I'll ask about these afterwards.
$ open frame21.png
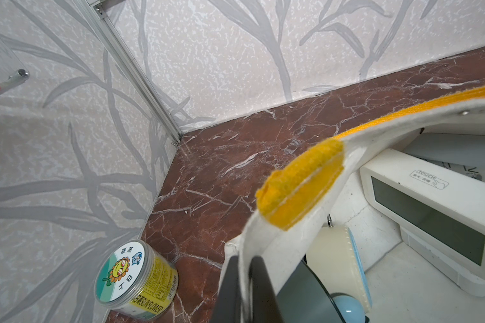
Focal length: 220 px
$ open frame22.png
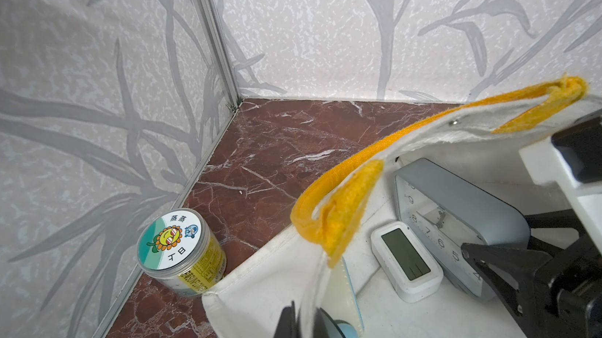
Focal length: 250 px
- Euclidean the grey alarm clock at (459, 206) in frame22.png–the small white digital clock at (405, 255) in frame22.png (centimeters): 10
